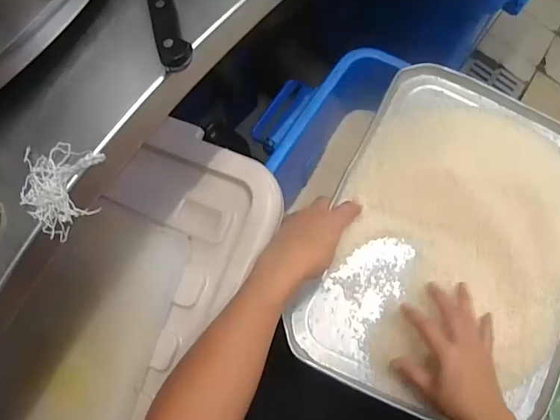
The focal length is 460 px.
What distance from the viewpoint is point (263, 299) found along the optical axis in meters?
0.413

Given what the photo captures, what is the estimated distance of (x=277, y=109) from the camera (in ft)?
2.153

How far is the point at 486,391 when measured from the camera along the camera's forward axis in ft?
1.348

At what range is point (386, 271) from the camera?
1.799 ft

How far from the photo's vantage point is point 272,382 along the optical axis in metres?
0.592

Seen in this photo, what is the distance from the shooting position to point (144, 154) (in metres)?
0.508

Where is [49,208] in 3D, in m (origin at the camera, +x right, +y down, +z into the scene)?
(-0.157, -0.002, 0.283)

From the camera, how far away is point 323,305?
0.536 meters

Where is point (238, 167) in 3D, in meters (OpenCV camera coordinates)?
(-0.045, -0.045, 0.489)

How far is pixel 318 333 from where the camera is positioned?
0.525 meters

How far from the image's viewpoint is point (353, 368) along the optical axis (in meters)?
0.508

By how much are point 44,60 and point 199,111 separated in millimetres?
813

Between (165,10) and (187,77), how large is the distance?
55 millimetres

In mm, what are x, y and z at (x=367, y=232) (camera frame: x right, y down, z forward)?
(108, 28, 563)

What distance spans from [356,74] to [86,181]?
2.002 ft
